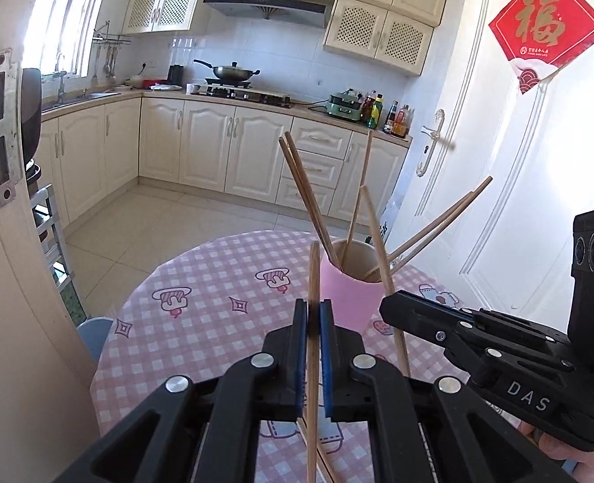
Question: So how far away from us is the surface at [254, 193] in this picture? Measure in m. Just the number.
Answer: 2.014

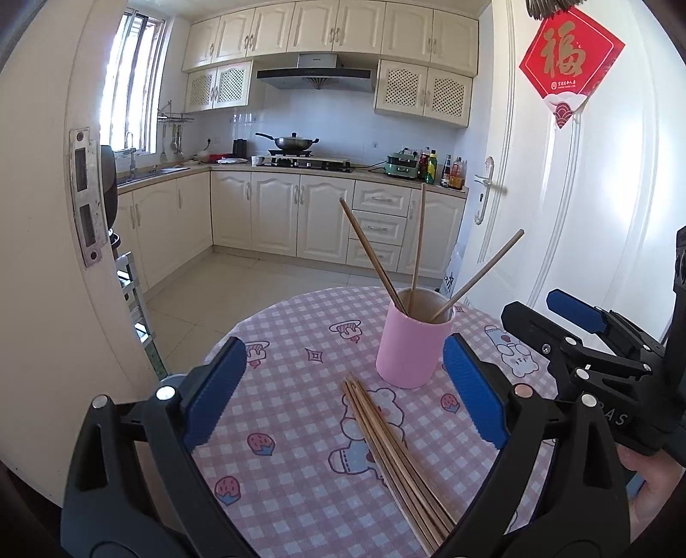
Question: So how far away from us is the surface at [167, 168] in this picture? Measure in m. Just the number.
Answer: 1.753

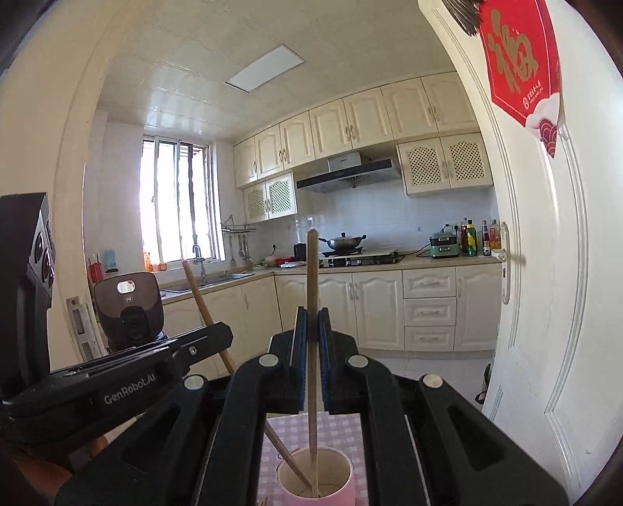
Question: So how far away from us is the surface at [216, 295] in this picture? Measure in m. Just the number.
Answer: 1.704

